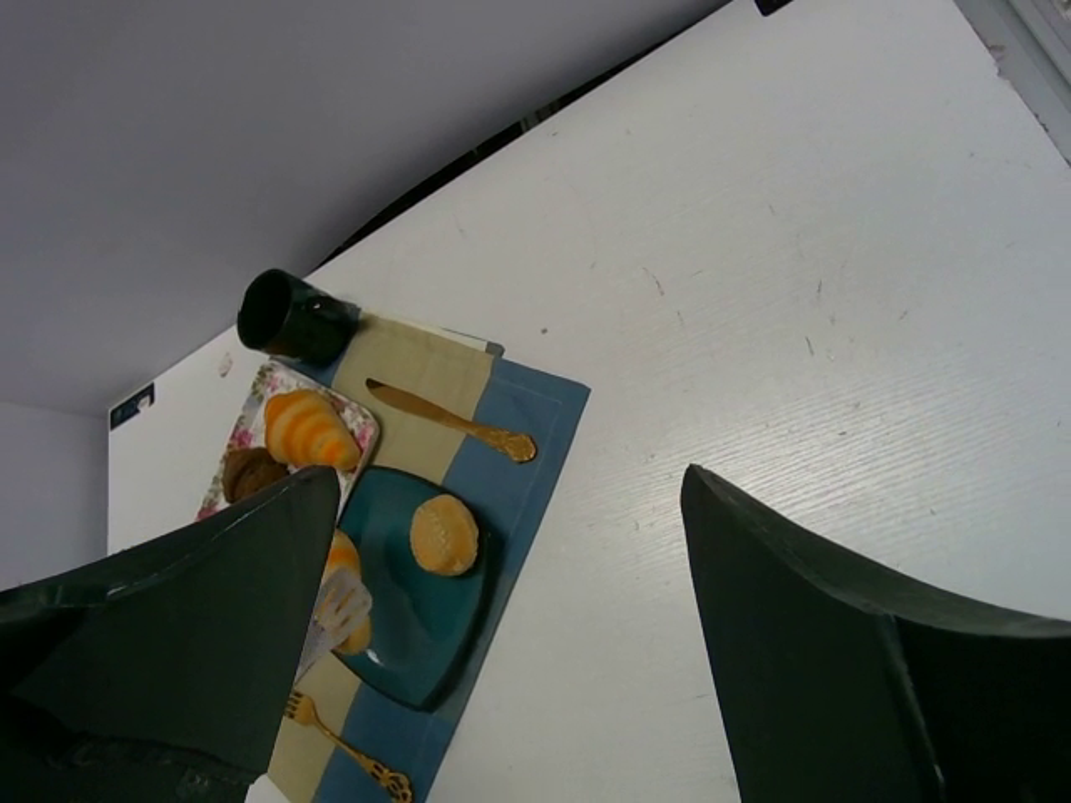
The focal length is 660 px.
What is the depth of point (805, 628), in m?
0.084
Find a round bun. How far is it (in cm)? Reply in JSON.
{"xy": [444, 534], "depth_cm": 53.9}
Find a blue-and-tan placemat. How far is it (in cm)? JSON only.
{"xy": [474, 383], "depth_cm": 62.4}
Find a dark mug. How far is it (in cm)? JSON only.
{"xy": [288, 318], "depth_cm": 66.1}
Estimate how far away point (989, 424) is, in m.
0.411
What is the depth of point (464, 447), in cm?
61.3
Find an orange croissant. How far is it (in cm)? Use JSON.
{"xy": [307, 434], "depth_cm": 66.7}
